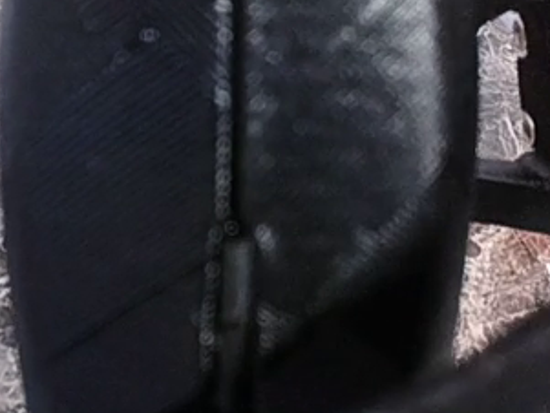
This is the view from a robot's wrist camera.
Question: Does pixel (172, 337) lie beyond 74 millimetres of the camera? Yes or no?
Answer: No

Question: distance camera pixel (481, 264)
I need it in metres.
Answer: About 0.382 metres

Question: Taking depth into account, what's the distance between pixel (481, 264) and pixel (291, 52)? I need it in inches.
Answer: About 14.4 inches

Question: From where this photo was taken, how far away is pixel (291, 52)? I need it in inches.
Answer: About 1.7 inches

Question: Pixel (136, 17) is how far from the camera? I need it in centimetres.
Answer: About 4.3 centimetres

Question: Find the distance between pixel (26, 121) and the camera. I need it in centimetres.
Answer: About 4.5 centimetres

